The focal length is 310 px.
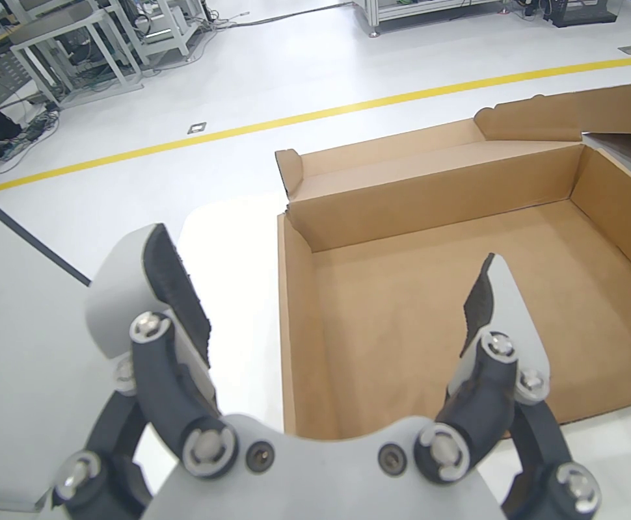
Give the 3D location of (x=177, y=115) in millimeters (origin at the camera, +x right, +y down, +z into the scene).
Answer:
(-1092, -1138, 2393)

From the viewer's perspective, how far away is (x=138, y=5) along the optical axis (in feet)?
10.091

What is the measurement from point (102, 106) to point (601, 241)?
3.776m

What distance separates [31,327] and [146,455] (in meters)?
0.347

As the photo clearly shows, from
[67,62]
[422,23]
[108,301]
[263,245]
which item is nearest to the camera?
[108,301]

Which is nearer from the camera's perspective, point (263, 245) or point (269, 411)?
point (269, 411)

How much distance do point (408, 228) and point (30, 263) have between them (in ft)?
1.799

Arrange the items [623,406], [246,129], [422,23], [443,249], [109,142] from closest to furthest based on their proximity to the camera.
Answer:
1. [623,406]
2. [443,249]
3. [246,129]
4. [109,142]
5. [422,23]

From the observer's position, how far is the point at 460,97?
5.836 ft

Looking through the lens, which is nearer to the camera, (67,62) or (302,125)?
(302,125)

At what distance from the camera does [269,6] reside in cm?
374.9

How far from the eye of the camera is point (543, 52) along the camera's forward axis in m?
1.939

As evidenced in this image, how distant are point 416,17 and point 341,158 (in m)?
3.158

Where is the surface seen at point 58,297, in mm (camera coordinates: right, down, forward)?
(-414, 61, 500)

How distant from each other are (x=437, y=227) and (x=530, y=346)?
27.3 cm

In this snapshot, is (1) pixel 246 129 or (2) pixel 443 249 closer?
(2) pixel 443 249

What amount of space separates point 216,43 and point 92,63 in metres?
1.449

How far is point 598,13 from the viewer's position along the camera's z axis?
2076mm

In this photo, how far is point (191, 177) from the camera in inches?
71.44

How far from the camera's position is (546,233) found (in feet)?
0.998

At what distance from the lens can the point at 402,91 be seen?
1.947 meters

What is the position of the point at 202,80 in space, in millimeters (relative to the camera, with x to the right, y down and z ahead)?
(-1035, -1641, 2745)

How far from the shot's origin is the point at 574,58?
1.838 meters
